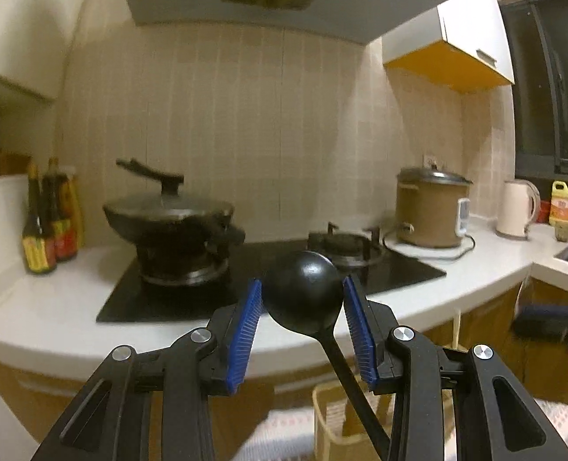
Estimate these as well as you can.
Pixel (455, 82) sits 37.0 inches from the camera.
In the comparison between pixel (241, 217) and pixel (462, 116), the closer to the camera is pixel (241, 217).
When pixel (122, 66) and pixel (466, 367) are compared by distance to the camera, the closer is pixel (466, 367).
The distance from the camera to pixel (447, 165) is 43.7 inches.
From the viewpoint of this photo, pixel (131, 22) is 24.2 inches away.
Measured point to point, pixel (131, 22) and pixel (455, 82) are 54.5 inches apart.
